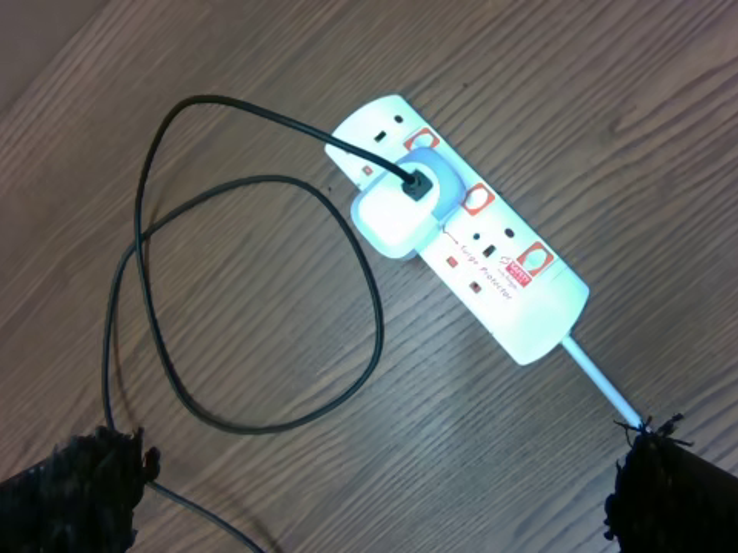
How much reach is still needed along the approach axis to get level with the white adapter at pixel column 446, row 220? Reply in plain English.
Answer: Around 23 centimetres to go.
If I wanted my jaws lined up with the white adapter at pixel column 446, row 220, how far would I slide sideways? Reply in plain English.
Answer: It's 4 centimetres right.
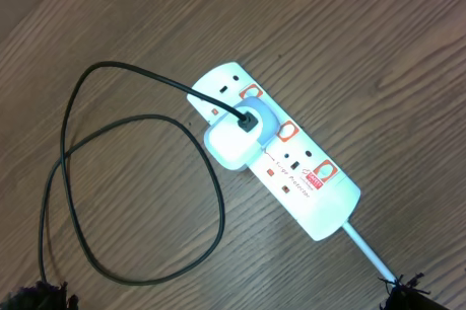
How much reach is still needed along the approach axis to get level with the white adapter at pixel column 267, row 146? Reply in plain English.
Answer: Around 24 centimetres to go.
If I wanted my jaws lined up with the white adapter at pixel column 267, row 146, how far would I slide sideways? Reply in plain English.
Answer: It's 4 centimetres right.
